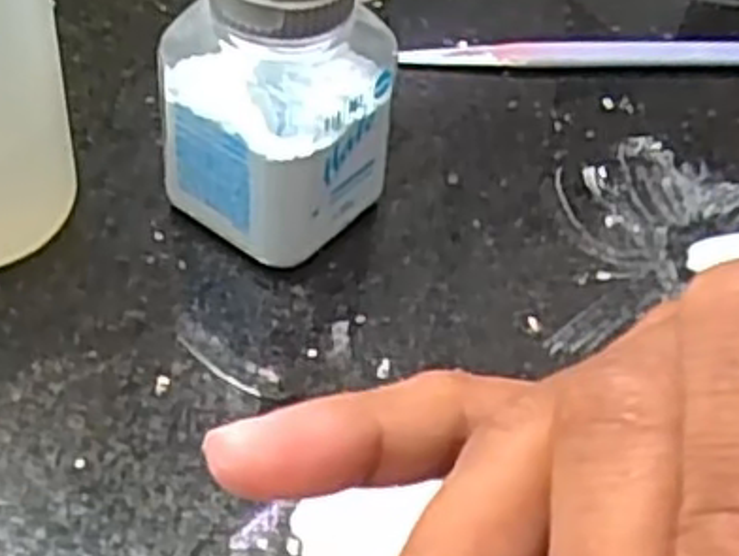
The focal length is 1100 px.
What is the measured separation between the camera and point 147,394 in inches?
8.78

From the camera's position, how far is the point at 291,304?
0.243 meters

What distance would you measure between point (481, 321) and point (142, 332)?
74 millimetres

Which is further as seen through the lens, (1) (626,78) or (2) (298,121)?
(1) (626,78)

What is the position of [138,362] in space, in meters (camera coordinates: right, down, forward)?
(-0.048, 0.017, 0.228)

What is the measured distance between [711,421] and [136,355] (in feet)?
0.470

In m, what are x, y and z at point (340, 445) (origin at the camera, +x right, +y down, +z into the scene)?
(-0.004, 0.023, 0.150)

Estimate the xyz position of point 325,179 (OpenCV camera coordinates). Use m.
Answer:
(-0.010, -0.021, 0.236)

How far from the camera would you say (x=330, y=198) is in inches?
9.53

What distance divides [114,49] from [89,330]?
100mm

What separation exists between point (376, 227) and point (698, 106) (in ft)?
0.348

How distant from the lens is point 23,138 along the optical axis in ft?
0.735

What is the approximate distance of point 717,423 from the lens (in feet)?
0.368

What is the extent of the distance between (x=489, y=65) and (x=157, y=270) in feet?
0.390

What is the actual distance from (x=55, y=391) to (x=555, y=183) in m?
0.132

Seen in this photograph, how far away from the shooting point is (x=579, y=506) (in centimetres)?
12.1

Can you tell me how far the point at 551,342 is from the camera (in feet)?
0.792

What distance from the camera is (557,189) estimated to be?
0.277 metres

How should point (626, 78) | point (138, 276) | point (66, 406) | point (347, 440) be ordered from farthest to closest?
point (626, 78), point (138, 276), point (66, 406), point (347, 440)

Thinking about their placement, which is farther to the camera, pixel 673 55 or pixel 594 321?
pixel 673 55

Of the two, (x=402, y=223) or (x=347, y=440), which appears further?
(x=402, y=223)

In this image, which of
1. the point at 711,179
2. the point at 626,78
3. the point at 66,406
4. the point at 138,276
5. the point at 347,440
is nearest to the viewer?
the point at 347,440

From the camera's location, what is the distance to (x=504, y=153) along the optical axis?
0.285m
